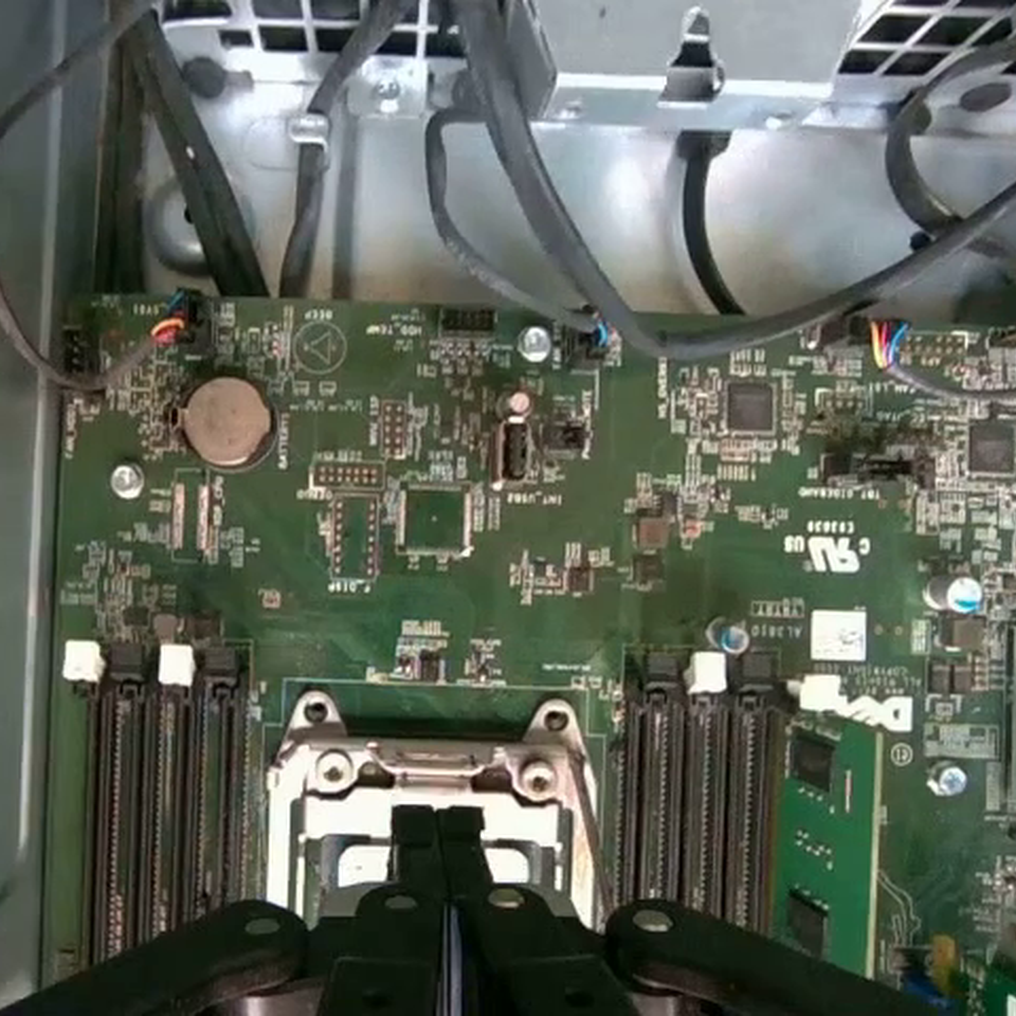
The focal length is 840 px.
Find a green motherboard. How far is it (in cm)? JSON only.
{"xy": [449, 519], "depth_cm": 19.7}
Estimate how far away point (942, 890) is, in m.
0.195
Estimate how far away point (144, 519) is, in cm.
19.7
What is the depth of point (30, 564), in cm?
19.0
